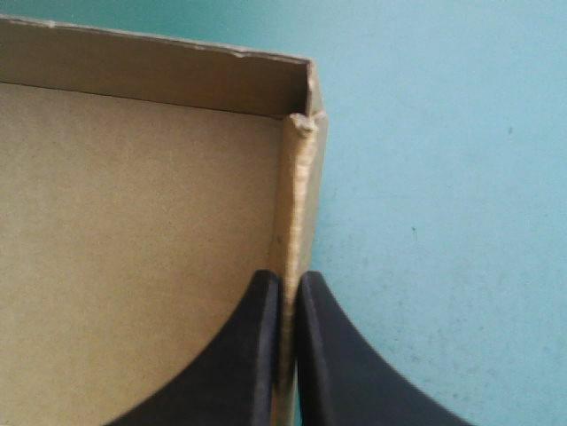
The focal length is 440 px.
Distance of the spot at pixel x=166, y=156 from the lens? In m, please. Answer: around 0.177 meters
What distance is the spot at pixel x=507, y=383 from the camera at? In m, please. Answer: around 0.208 meters
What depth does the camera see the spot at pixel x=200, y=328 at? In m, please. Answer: around 0.173 meters
